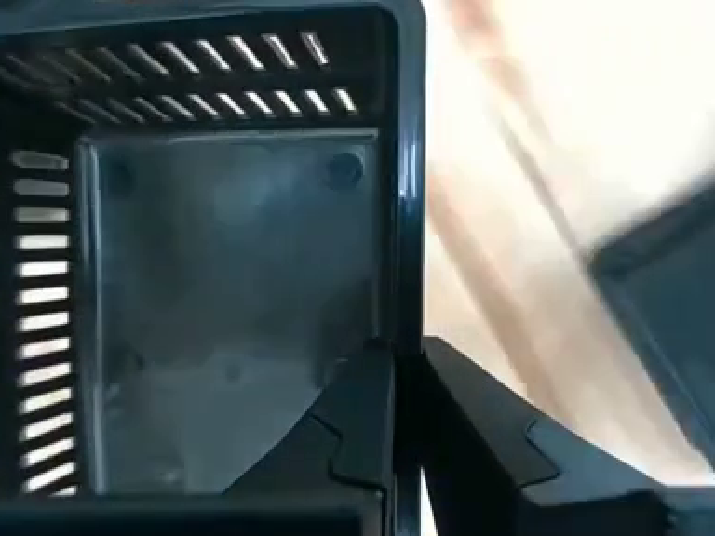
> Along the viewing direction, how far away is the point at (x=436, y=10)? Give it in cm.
The camera is 26.6 cm from the point at (x=436, y=10).
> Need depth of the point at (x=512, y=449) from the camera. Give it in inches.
Its depth is about 2.6 in.
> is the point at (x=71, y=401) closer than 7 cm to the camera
no
